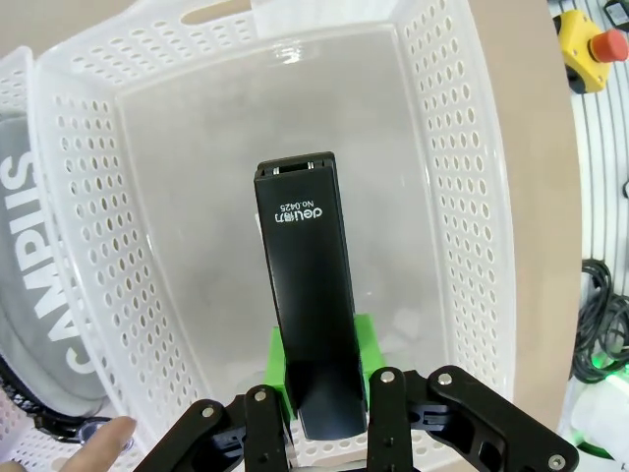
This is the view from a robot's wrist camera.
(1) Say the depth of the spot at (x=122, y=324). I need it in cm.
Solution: 17.3 cm
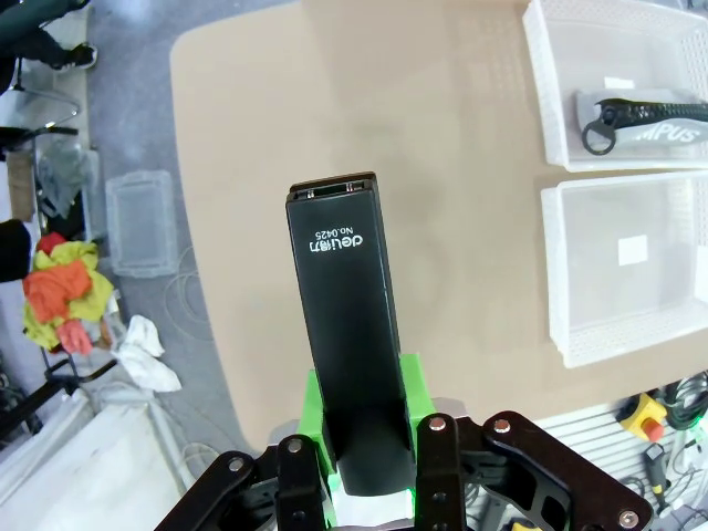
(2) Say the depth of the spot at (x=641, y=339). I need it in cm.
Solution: 41.7 cm
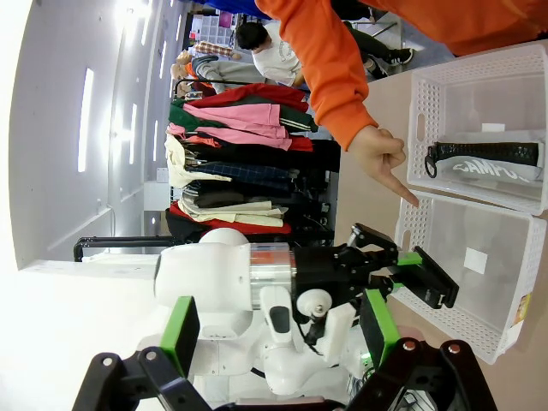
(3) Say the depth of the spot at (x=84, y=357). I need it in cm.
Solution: 166.1 cm
